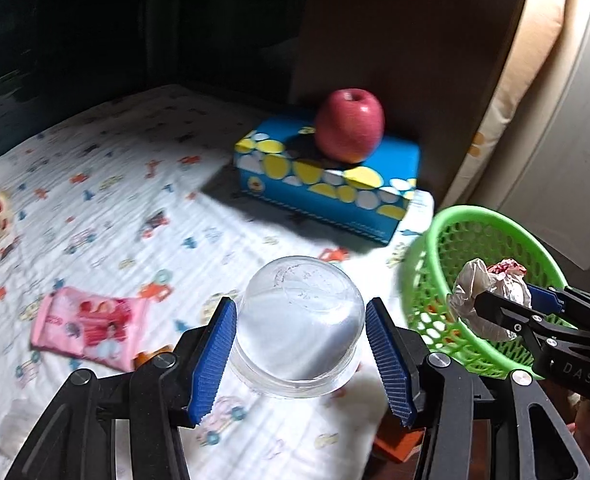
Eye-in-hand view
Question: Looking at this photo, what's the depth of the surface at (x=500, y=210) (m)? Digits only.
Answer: 0.615

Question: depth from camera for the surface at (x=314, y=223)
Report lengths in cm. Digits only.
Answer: 38.7

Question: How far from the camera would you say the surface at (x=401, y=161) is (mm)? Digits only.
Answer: 356

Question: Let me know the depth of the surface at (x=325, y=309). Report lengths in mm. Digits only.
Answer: 117

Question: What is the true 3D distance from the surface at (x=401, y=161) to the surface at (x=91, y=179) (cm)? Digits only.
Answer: 47.4

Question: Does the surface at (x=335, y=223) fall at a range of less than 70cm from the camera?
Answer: Yes.

